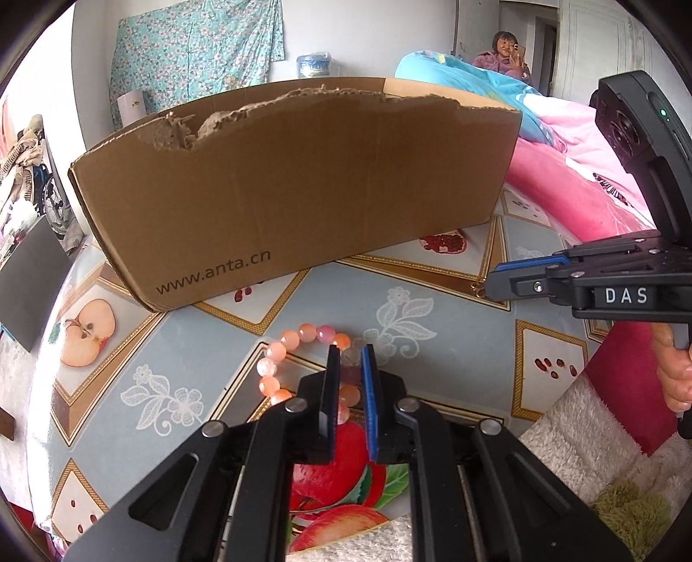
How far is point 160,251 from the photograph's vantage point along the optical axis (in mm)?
116

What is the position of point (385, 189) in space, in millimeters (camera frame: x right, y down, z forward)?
(23, -61, 151)

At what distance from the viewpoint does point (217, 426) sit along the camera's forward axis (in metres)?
0.064

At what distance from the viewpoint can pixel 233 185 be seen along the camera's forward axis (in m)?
0.112

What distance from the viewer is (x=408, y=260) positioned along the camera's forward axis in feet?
0.594

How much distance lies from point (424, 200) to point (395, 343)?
3.94 inches

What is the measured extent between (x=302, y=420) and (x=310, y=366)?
55 mm

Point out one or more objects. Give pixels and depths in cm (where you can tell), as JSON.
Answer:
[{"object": "bead bracelet", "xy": [302, 368]}, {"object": "counter", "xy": [454, 346], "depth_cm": 13.4}]

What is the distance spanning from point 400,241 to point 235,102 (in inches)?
9.84

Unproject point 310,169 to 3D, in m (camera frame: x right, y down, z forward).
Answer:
(-0.018, -0.061, 0.123)

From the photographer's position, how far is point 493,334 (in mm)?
138

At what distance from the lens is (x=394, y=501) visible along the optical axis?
0.271 ft

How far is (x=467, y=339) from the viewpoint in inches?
5.38

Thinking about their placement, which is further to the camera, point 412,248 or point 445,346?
point 412,248

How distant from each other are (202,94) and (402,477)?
2.214 metres

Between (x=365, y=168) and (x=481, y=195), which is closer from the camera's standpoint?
(x=365, y=168)

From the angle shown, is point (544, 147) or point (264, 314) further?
point (544, 147)

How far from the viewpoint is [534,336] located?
0.136 m
